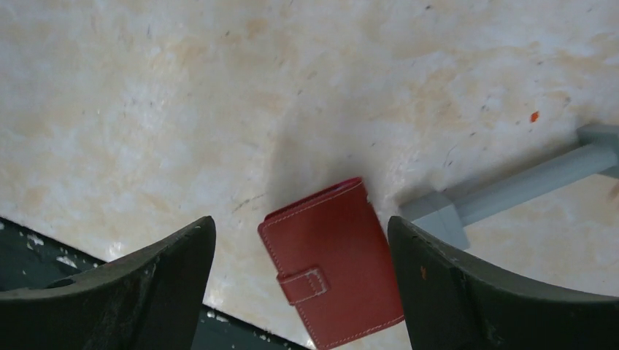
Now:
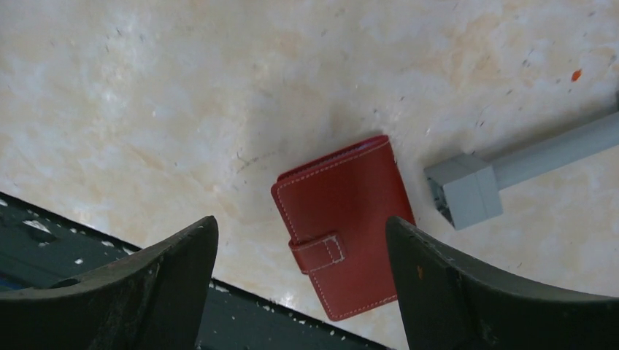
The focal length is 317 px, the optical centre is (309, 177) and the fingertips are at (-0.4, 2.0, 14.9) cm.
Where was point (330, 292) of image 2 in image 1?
[315, 322]
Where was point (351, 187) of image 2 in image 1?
[329, 225]
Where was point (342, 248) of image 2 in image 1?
[323, 281]
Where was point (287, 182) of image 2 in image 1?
[272, 221]
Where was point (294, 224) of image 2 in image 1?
[279, 259]
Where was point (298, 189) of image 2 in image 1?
[282, 228]
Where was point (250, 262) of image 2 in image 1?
[246, 294]
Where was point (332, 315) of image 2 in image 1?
[319, 344]
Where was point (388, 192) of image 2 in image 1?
[363, 229]
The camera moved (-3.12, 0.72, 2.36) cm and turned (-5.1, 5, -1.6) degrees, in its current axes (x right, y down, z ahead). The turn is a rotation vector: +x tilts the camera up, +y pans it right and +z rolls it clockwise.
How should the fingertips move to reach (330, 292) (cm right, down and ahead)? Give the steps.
Match in image 1: (315, 322)
Lens distortion: small
Corrected for the turn = (315, 322) rotated by (5.1, -5, 1.6) degrees = (284, 289)
Shift in x = 284 - 330 = -46 px
Pixels from centre = 284 - 309 = -25 px
Depth = (focal length * move right - pixels from centre * move ahead) / shift = (317 * (-3.12) - (-25) * 2.36) / (-46) = (-989.04 - (-59)) / (-46) = -930.04 / (-46) = 20.2 cm
Right of the camera = (x - centre x) * depth / focal length = (330 - 309) * 20.2 / 317 = 1.3 cm
Down from the camera = (y - centre y) * depth / focal length = (292 - 177) * 20.2 / 317 = 7.3 cm
From the fingertips = (right, down, depth) - fingertips = (1.3, 7.3, 20.2) - (-0.4, 2.0, 14.9) = (1.7, 5.3, 5.3) cm
Is that point where the fingertips would close? no
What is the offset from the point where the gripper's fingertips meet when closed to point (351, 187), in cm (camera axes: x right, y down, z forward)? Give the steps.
Match in image 1: (329, 225)
Lens distortion: small
Corrected for the turn = (329, 225) rotated by (5.1, -5, 1.6) degrees = (300, 197)
Shift in x = 300 - 351 = -51 px
Pixels from centre = 300 - 309 = -9 px
Depth = (focal length * move right - pixels from centre * move ahead) / shift = (317 * (-3.12) - (-9) * 2.36) / (-51) = (-989.04 - (-21.24)) / (-51) = -967.8 / (-51) = 19.0 cm
Right of the camera = (x - centre x) * depth / focal length = (351 - 309) * 19.0 / 317 = 2.5 cm
Down from the camera = (y - centre y) * depth / focal length = (187 - 177) * 19.0 / 317 = 0.6 cm
From the fingertips = (right, down, depth) - fingertips = (2.5, 0.6, 19.0) - (-0.4, 2.0, 14.9) = (2.9, -1.4, 4.1) cm
Is that point where the fingertips would close? no
